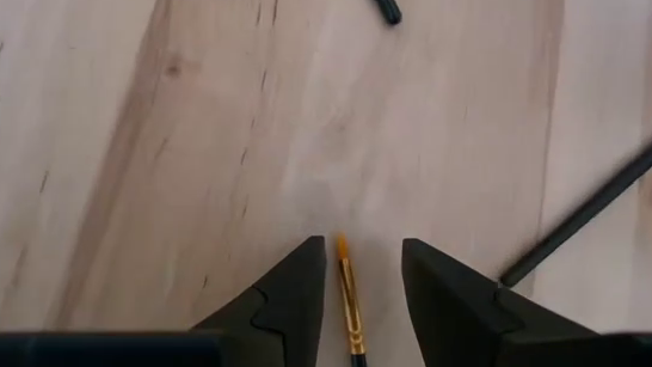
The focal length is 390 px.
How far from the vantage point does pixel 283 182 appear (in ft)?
0.31

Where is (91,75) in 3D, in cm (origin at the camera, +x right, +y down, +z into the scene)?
(-5.2, -2.4, 8.6)

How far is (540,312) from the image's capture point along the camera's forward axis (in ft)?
0.20

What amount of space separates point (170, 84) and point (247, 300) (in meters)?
0.05

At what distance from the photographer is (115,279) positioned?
84 mm

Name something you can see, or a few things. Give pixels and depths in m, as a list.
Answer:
- brush (350, 313): 0.097 m
- table (123, 152): 0.086 m

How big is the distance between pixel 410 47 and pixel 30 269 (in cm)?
10.6

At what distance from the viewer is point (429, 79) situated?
4.33 inches

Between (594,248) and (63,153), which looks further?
(594,248)

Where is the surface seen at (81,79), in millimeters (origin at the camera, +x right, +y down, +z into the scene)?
(-54, -23, 86)

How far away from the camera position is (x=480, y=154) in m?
0.11

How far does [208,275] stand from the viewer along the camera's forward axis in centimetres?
8.9

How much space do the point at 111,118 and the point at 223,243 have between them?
0.04 meters

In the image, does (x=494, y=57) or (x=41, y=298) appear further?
(x=494, y=57)

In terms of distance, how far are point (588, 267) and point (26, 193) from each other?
0.15 metres

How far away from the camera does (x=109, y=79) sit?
8.7 cm

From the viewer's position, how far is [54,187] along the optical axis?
82 millimetres

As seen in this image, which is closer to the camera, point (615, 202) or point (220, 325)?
point (220, 325)
